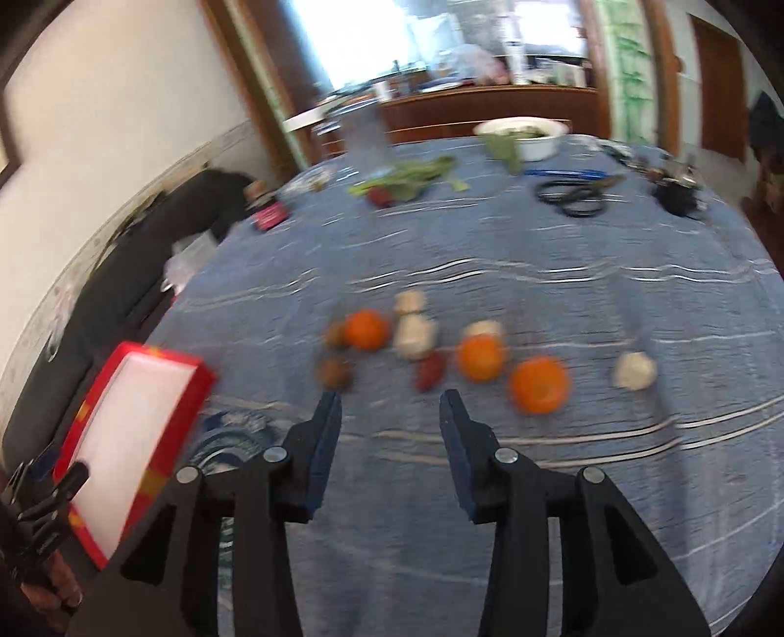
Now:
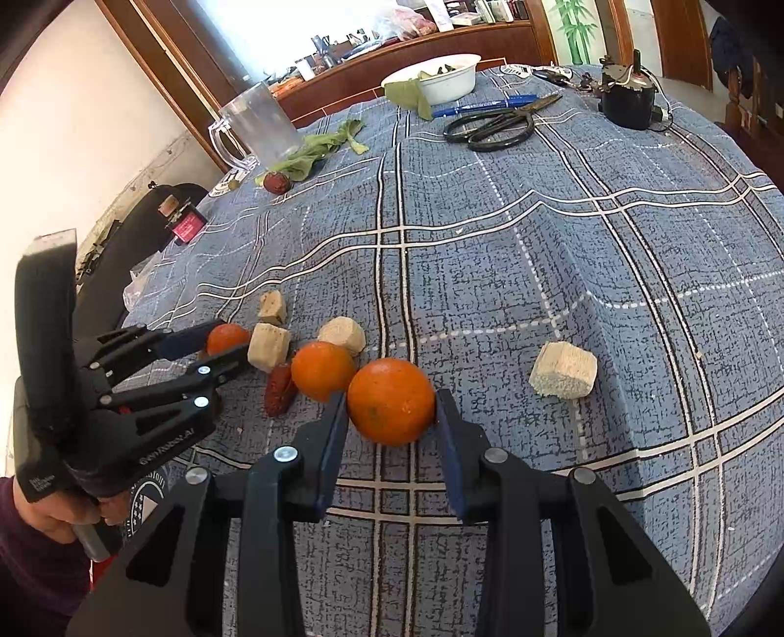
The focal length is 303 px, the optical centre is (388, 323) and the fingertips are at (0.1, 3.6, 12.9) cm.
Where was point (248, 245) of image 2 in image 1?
[358, 246]
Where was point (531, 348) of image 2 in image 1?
[613, 359]
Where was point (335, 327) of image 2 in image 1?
[487, 328]
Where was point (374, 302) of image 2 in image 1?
[505, 315]
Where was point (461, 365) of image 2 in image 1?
[569, 365]
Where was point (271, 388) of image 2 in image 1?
[422, 369]
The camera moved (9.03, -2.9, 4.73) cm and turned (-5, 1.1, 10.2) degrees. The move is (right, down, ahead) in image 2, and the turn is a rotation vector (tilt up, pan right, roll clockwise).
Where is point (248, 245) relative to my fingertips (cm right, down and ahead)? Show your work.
Match in image 1: (358, 246)
Lens distortion: too large to triangulate
Depth ≈ 29.5 cm
Right of the camera ≈ -15.2 cm
Down from the camera ≈ -8.4 cm
Offset = (right, down, depth) - fingertips = (-15.2, -8.4, 29.5) - (0.1, 3.6, 12.9) = (-15.3, -12.0, 16.6) cm
Between the fingers? no
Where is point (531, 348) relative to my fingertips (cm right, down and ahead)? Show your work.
Match in image 1: (613, 359)
Lens distortion: too large to triangulate
Depth ≈ 12.5 cm
Right of the camera ≈ 6.5 cm
Down from the camera ≈ 1.1 cm
Offset = (right, down, depth) - fingertips = (6.5, 1.1, 12.5) - (0.1, 3.6, 12.9) = (6.4, -2.5, -0.4) cm
Between the fingers? no
